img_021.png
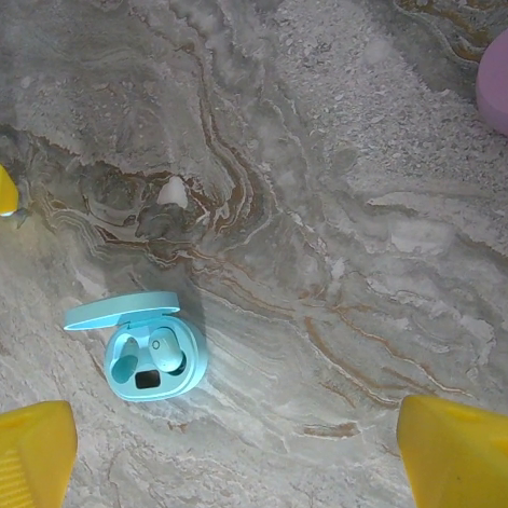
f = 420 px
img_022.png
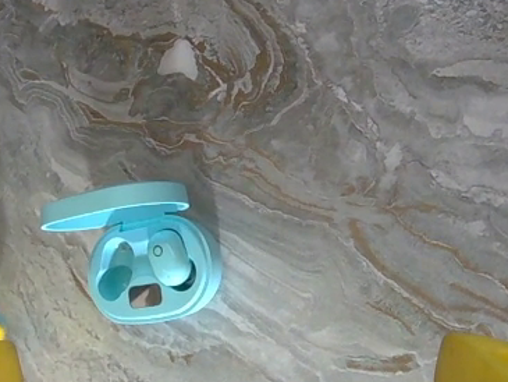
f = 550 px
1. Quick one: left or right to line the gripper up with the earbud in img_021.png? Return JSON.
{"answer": "left"}
